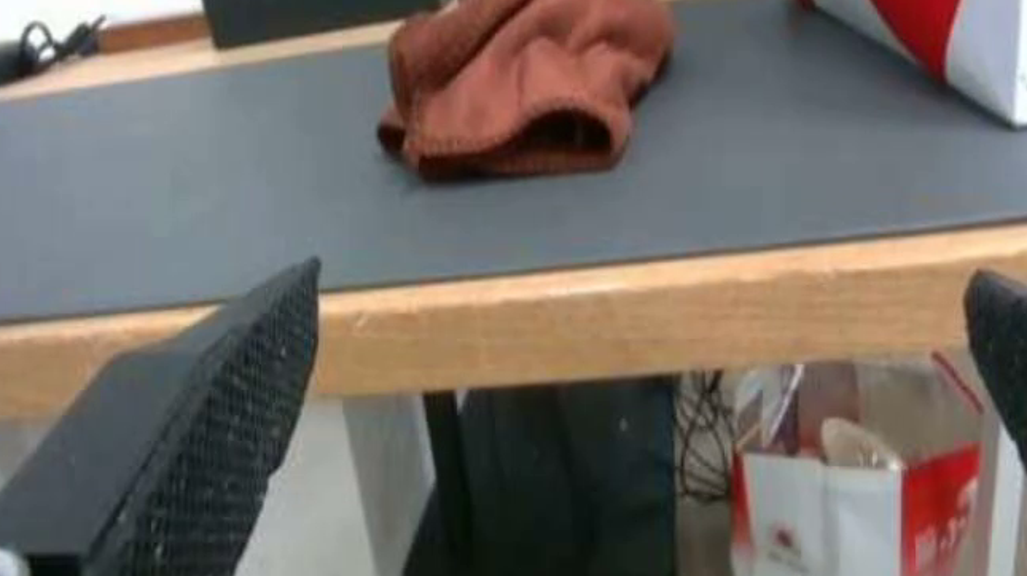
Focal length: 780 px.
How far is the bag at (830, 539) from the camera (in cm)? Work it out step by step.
Real size ≈ 27.5 cm
Edges: (732, 533), (959, 547)
Apparent size = √((959 − 732)² + (547 − 533)²) = 227 px
Depth = focal length × real size / apparent size = 780 × 27.5 / 227 = 94.5 cm
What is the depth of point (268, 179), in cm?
34.7
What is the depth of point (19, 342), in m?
0.245
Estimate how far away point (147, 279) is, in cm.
26.5
